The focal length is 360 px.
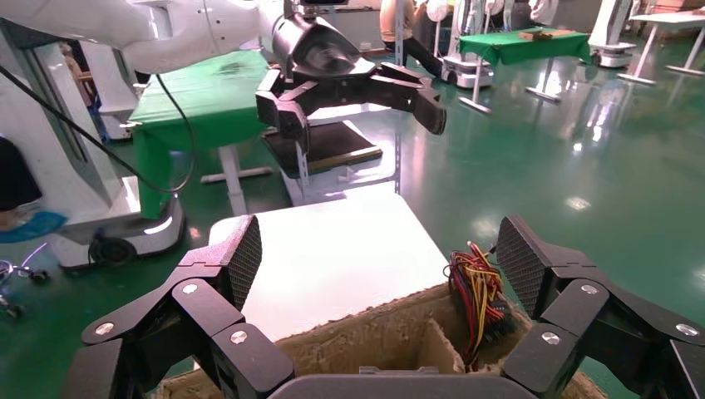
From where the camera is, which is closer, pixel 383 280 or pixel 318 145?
pixel 383 280

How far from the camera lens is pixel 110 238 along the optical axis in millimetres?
1719

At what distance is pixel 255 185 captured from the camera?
2.479 meters

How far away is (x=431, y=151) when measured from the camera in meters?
2.747

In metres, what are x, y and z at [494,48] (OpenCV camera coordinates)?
(1.117, -1.244, 2.892)

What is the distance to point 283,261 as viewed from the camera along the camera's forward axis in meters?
0.921

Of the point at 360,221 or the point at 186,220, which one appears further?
the point at 186,220

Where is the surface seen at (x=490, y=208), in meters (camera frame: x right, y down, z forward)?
(0.786, 0.027, 2.094)

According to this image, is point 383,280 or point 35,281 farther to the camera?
point 35,281

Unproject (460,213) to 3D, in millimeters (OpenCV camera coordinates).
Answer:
(605, 55, 2069)

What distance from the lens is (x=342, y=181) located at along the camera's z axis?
1799mm

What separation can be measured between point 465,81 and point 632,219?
261.3 cm

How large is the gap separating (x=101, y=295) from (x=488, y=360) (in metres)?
1.848

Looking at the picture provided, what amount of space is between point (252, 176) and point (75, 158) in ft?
3.917

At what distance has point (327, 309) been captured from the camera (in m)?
0.783

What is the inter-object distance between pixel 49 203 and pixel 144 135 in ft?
2.184

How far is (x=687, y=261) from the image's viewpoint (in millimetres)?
1657

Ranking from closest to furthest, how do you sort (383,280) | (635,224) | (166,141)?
(383,280) → (166,141) → (635,224)

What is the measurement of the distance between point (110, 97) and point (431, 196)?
246.8cm

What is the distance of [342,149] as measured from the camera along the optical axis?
1968 millimetres

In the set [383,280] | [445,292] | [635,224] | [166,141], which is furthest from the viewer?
[635,224]

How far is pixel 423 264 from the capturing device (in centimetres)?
89.4

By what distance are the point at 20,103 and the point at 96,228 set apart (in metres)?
0.622
